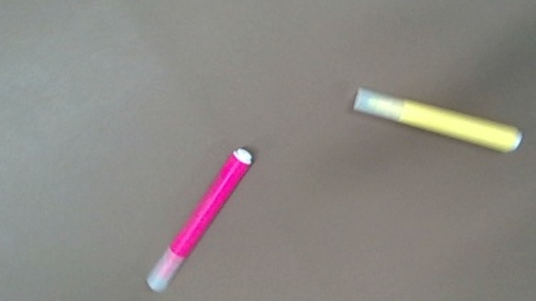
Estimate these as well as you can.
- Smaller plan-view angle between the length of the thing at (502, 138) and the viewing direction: 75 deg
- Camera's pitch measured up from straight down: 12 deg
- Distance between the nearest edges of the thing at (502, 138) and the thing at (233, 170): 0.084 meters
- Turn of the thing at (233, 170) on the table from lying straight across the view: 56 deg
